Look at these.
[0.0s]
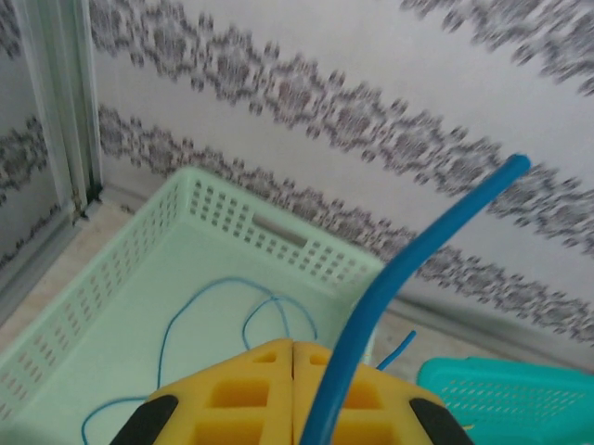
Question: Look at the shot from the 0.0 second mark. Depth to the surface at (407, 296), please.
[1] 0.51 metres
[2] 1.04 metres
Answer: [1] 0.51 metres

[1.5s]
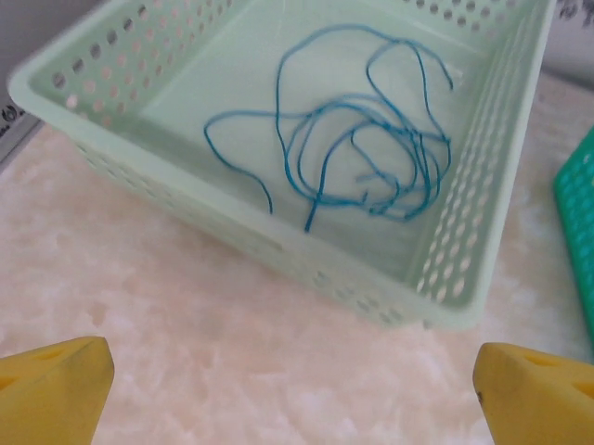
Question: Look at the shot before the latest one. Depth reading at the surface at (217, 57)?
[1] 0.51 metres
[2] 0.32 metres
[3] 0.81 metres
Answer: [2] 0.32 metres

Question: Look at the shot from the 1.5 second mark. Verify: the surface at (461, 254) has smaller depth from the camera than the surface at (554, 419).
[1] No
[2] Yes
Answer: [1] No

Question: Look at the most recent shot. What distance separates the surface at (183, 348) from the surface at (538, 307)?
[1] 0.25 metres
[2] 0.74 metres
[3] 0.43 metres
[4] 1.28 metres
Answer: [1] 0.25 metres

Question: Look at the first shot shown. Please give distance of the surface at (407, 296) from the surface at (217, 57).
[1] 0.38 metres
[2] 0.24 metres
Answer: [1] 0.38 metres

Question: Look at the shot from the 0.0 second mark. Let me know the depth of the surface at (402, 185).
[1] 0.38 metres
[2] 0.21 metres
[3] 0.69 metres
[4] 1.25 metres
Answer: [1] 0.38 metres

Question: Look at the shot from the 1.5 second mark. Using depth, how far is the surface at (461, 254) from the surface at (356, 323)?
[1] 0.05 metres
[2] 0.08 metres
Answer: [2] 0.08 metres

